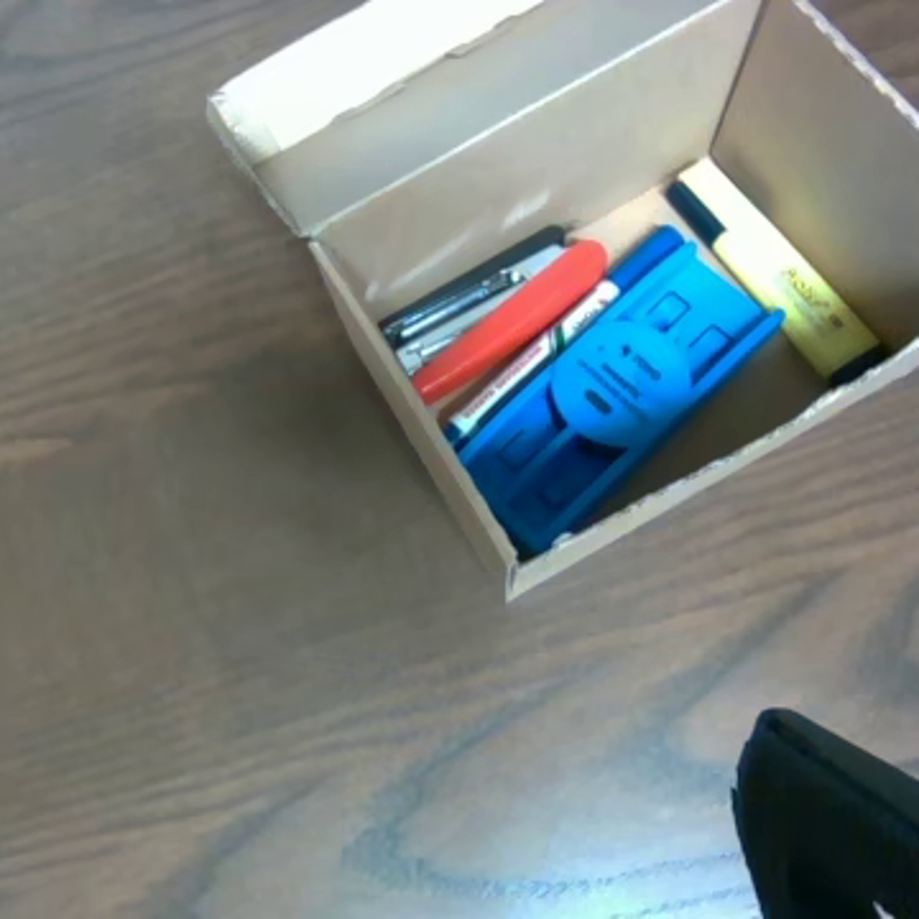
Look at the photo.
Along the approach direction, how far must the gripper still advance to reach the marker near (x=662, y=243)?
29.4 centimetres

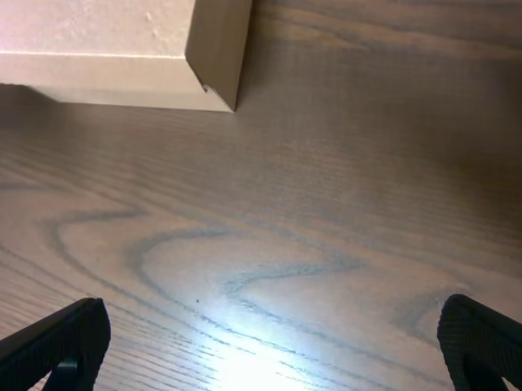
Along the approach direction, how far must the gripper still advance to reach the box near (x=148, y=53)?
16.6 centimetres

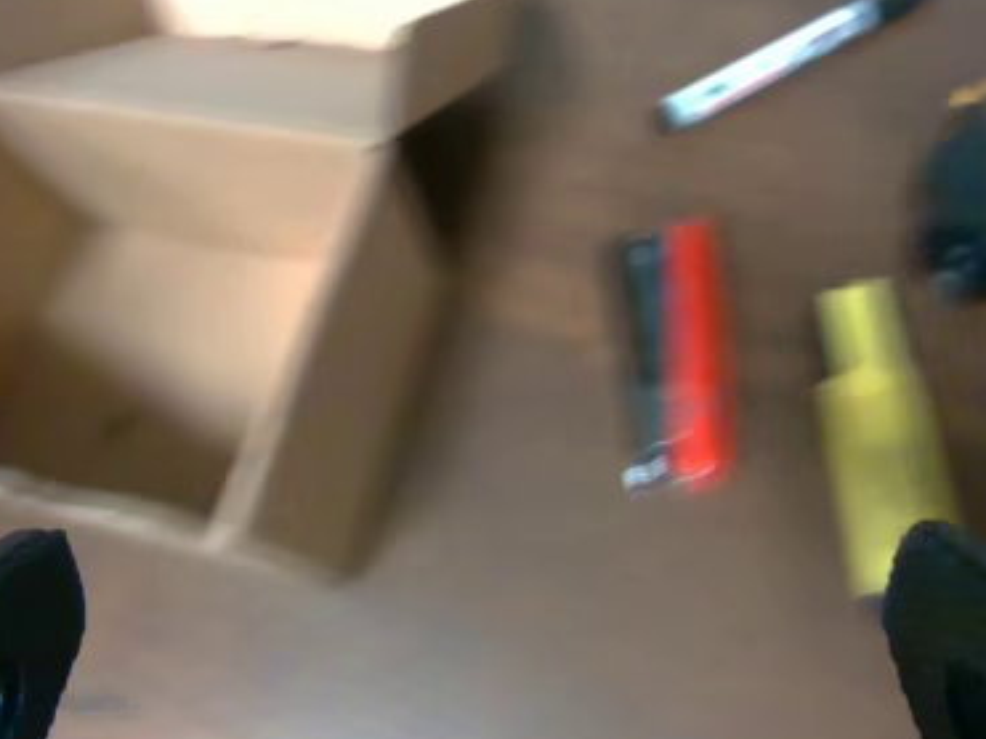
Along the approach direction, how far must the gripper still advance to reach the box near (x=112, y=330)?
27.5 centimetres

